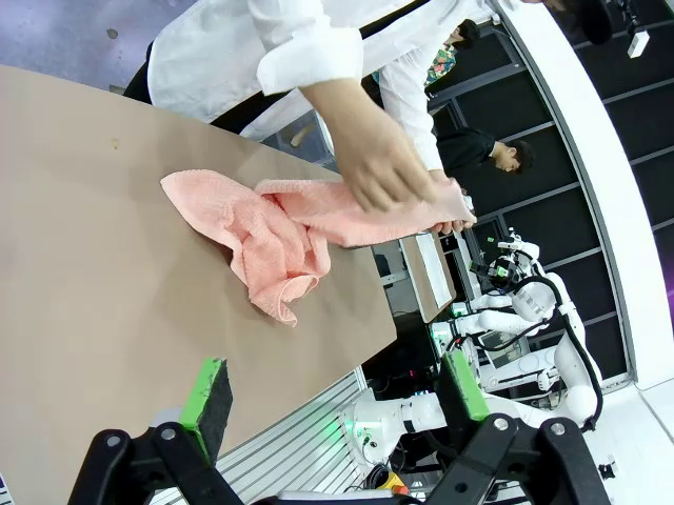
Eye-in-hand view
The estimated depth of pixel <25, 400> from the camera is 11 in.
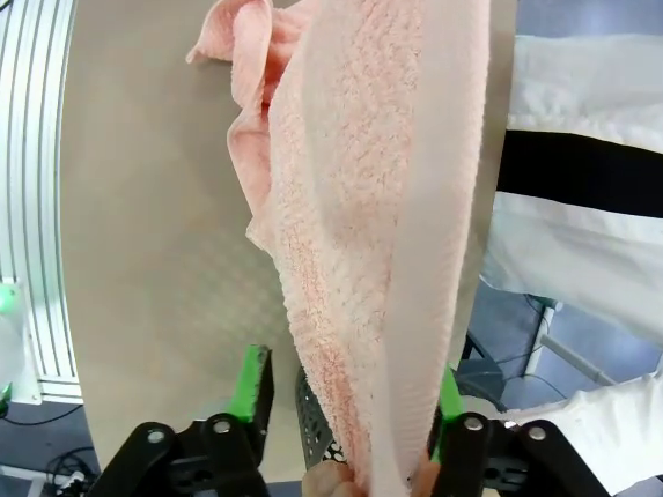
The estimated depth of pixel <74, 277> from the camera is 18 in.
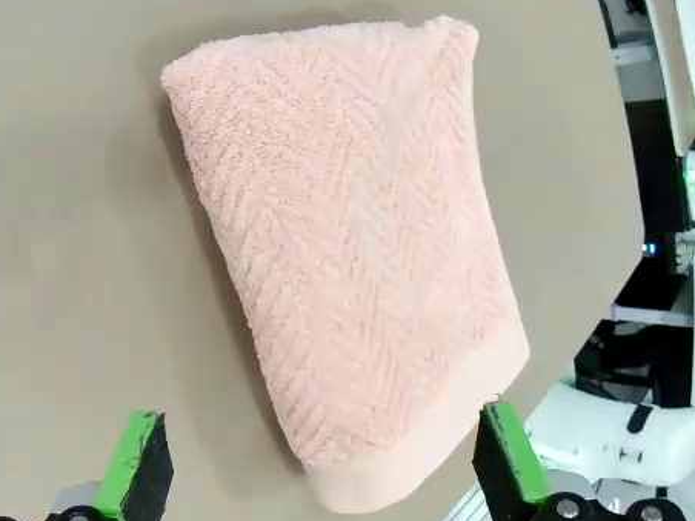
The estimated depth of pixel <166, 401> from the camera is 10 in.
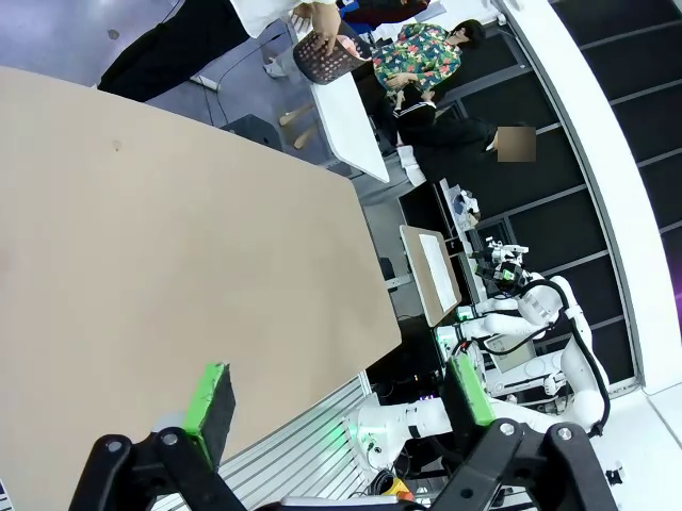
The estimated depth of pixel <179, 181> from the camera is 24 in.
